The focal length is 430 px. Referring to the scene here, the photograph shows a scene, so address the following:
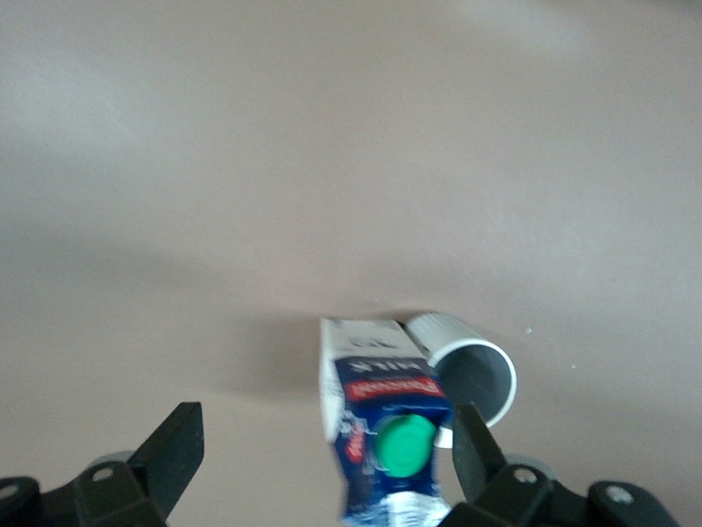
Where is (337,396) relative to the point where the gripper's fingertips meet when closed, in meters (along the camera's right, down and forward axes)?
(-0.002, 0.029, 0.138)

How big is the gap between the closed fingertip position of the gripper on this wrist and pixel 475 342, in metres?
0.211

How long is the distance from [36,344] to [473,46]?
49.5cm

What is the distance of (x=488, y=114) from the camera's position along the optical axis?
40.9 cm

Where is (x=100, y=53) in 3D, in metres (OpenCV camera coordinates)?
(-0.218, -0.184, 0.361)

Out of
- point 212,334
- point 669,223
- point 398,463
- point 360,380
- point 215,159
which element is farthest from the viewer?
point 669,223

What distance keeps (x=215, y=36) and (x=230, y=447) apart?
0.391m

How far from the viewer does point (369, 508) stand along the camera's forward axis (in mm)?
248

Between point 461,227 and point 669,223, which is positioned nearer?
point 461,227

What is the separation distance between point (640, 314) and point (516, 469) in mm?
451

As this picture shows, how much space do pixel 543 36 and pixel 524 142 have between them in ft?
0.324

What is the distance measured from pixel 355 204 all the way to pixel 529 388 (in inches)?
10.84

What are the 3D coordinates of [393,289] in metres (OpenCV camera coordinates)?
(0.039, 0.021, 0.426)

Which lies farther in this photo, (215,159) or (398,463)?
(215,159)

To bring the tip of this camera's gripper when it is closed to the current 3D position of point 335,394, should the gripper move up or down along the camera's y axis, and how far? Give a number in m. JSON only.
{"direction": "down", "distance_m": 0.031}

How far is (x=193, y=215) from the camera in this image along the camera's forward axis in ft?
1.285

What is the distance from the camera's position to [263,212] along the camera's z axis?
399mm

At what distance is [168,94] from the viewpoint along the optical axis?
372mm

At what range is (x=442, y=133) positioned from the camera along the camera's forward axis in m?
0.407

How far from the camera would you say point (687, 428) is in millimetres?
498

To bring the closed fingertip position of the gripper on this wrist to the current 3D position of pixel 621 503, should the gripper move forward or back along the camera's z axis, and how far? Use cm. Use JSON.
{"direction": "back", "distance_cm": 7.3}

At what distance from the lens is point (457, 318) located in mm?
440

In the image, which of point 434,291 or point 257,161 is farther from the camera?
point 434,291

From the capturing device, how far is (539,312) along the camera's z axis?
1.474 ft

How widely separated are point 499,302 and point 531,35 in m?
0.261

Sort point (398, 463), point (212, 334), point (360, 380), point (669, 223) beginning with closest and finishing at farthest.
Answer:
point (398, 463) < point (360, 380) < point (212, 334) < point (669, 223)

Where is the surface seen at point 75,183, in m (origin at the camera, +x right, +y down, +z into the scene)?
(-0.249, -0.075, 0.375)
